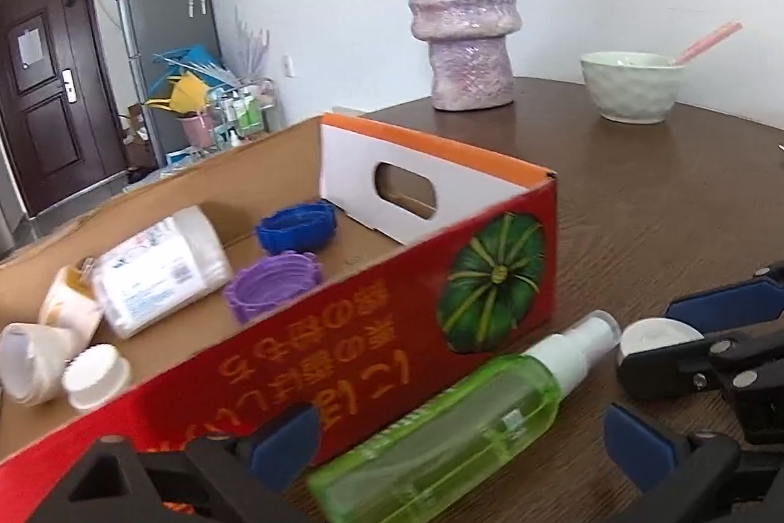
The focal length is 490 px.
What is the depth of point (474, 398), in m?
0.154
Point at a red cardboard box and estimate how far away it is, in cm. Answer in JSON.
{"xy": [362, 365], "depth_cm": 16.2}
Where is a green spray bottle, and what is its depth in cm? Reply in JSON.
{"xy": [440, 446], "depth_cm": 14.2}
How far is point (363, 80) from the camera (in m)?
1.259
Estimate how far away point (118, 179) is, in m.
3.451
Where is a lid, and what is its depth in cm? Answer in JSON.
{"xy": [654, 335], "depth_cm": 18.9}
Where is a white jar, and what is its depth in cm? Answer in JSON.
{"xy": [158, 278], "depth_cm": 23.1}
